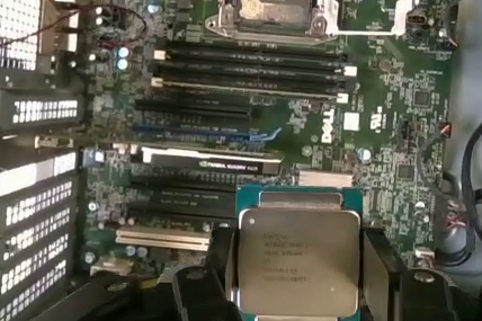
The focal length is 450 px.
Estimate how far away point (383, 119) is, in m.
0.350
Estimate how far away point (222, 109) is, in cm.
34.3
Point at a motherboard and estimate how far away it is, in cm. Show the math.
Position in the image: (267, 45)
Edges: (86, 67), (448, 92)
Size in pixels = sqrt((448 - 86)^2 + (92 - 67)^2) = 363 px
True size ≈ 28.5 cm
Distance from the camera = focal length * true size / size in pixels = 450 * 28.5 / 363 = 35.3 cm
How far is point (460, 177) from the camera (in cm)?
36.3
